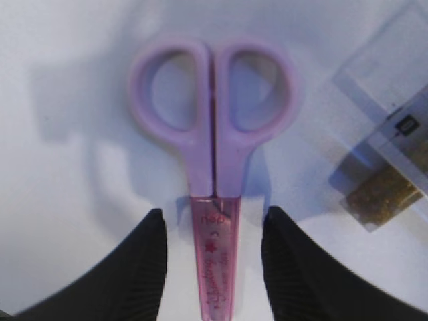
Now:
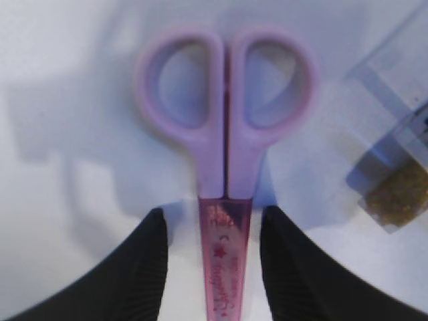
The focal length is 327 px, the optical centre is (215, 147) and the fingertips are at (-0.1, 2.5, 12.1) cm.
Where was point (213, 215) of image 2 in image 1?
[203, 213]
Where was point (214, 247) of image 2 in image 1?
[205, 242]
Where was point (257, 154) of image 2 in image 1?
[242, 156]
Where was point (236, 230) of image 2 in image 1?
[225, 226]
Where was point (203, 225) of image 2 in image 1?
[195, 222]
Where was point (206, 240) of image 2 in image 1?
[198, 236]
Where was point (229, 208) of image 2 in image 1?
[218, 206]
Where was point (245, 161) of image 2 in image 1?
[231, 162]
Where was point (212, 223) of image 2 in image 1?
[203, 220]
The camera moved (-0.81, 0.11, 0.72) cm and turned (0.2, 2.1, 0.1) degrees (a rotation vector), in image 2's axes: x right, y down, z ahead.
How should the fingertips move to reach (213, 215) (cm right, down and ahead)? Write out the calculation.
Same point in image 1: (203, 213)
Lens distortion: small
Without the rotation = (203, 213) rotated by (-0.2, -2.1, -0.1) degrees = (191, 214)
Parallax in x = 191 - 213 = -22 px
Pixels from centre = 191 - 215 = -24 px
Depth = (focal length · move right - pixels from centre · move ahead) / parallax = (327 · (-0.81) - (-24) · 0.72) / (-22) = (-264.87 - (-17.28)) / (-22) = -247.59 / (-22) = 11.3 cm
Right of the camera = (x - centre x) · depth / focal length = (213 - 215) · 11.3 / 327 = -0.1 cm
Down from the camera = (y - centre y) · depth / focal length = (215 - 147) · 11.3 / 327 = 2.3 cm
From the fingertips = (right, down, depth) - fingertips = (-0.1, 2.3, 11.3) - (-0.1, 2.5, 12.1) = (0.0, -0.2, -0.8) cm
Between the fingers? yes
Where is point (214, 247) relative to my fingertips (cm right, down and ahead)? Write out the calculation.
Same point in image 1: (205, 242)
Lens distortion: small
Without the rotation = (205, 242) rotated by (-0.2, -2.1, -0.1) degrees = (193, 243)
Parallax in x = 193 - 214 = -21 px
Pixels from centre = 193 - 215 = -22 px
Depth = (focal length · move right - pixels from centre · move ahead) / parallax = (327 · (-0.81) - (-22) · 0.72) / (-21) = (-264.87 - (-15.84)) / (-21) = -249.03 / (-21) = 11.9 cm
Right of the camera = (x - centre x) · depth / focal length = (214 - 215) · 11.9 / 327 = 0.0 cm
Down from the camera = (y - centre y) · depth / focal length = (247 - 147) · 11.9 / 327 = 3.6 cm
From the fingertips = (right, down, depth) - fingertips = (0.0, 3.6, 11.9) - (-0.1, 2.5, 12.1) = (0.1, 1.1, -0.2) cm
Between the fingers? yes
